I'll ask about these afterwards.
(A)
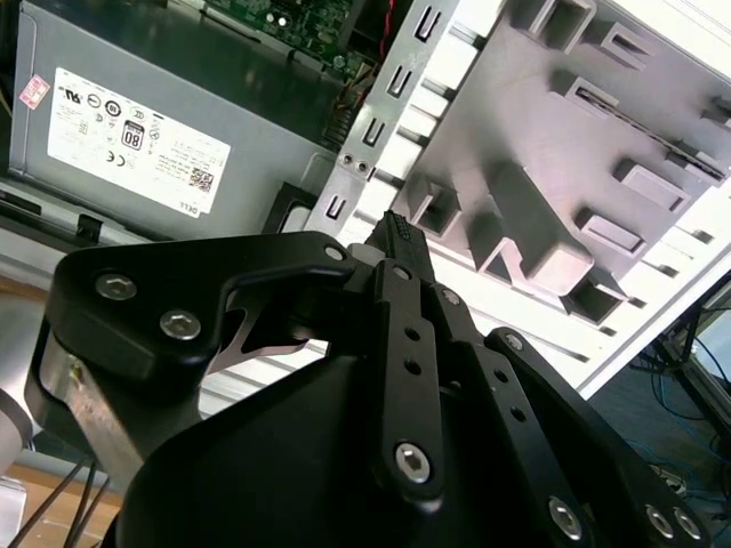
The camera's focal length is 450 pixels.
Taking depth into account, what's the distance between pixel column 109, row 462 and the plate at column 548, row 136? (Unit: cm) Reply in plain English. The Euclidean distance from pixel column 109, row 462 to the plate at column 548, row 136 measures 35.2 cm.
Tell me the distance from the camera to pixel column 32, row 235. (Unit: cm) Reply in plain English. Pixel column 32, row 235 sits 21.5 cm from the camera.
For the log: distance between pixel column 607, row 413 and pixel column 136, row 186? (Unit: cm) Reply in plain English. The vector from pixel column 607, row 413 to pixel column 136, row 186 has a length of 184.5 cm.
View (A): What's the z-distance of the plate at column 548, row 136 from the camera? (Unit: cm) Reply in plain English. The plate at column 548, row 136 has a depth from the camera of 34.3 cm.
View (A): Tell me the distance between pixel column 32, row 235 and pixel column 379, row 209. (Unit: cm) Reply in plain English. The Euclidean distance from pixel column 32, row 235 to pixel column 379, row 209 measures 24.7 cm.
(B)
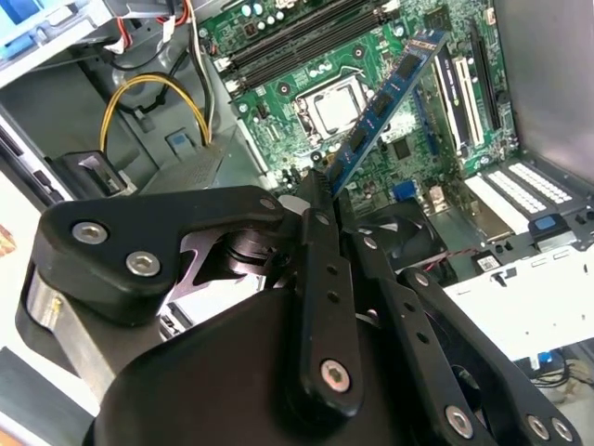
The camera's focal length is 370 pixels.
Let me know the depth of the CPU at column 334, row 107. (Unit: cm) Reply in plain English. The camera is separated from the CPU at column 334, row 107 by 34.9 cm.
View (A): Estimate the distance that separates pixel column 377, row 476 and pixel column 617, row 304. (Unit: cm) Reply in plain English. Straight-line distance, pixel column 377, row 476 to pixel column 617, row 304: 38.1 cm.
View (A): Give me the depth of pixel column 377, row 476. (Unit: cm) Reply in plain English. Pixel column 377, row 476 is at a depth of 6.3 cm.
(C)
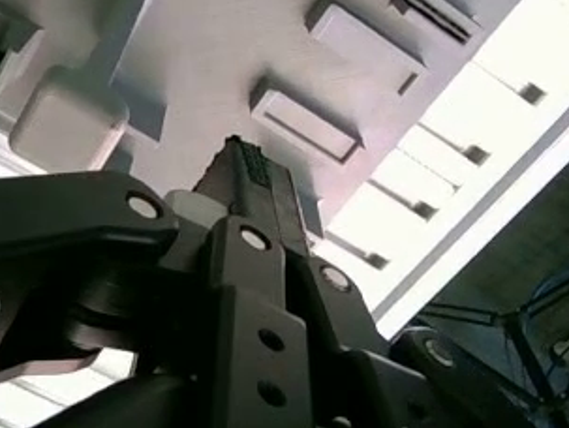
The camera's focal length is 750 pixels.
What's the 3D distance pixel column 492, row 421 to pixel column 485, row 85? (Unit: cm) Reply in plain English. In the real scene, pixel column 492, row 421 and pixel column 485, row 85 are separated by 29.4 cm, point to point.
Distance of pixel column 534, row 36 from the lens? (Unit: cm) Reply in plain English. Pixel column 534, row 36 is at a depth of 36.9 cm.
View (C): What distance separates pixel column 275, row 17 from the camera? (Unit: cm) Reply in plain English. The camera is separated from pixel column 275, row 17 by 34.7 cm.
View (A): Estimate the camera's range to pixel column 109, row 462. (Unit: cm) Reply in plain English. The image puts pixel column 109, row 462 at a depth of 7.3 cm.
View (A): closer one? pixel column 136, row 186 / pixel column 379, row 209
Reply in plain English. Between pixel column 136, row 186 and pixel column 379, row 209, the lens is nearest to pixel column 136, row 186.
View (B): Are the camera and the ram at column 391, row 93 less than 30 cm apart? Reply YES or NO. YES
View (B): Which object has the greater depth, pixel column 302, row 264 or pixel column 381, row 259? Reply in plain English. Of the pair pixel column 302, row 264 and pixel column 381, row 259, the one farther out is pixel column 381, row 259.
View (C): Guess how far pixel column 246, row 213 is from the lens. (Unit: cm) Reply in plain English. The distance between the camera and pixel column 246, row 213 comes out to 13.9 cm.
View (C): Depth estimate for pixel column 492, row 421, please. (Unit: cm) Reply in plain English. The z-distance from the camera to pixel column 492, row 421 is 11.0 cm.
